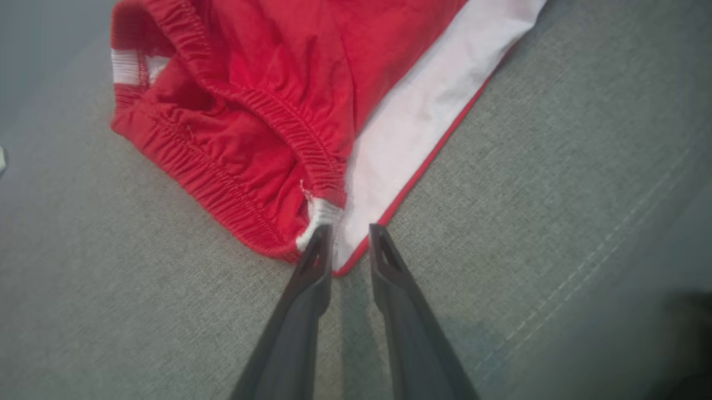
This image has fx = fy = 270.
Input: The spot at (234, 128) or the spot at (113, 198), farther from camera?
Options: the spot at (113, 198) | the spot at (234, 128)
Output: the spot at (113, 198)
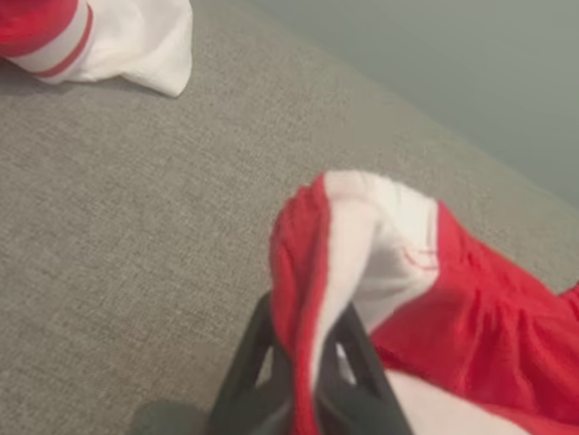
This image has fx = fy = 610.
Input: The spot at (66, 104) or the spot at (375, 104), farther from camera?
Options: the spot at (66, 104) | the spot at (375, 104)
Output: the spot at (375, 104)
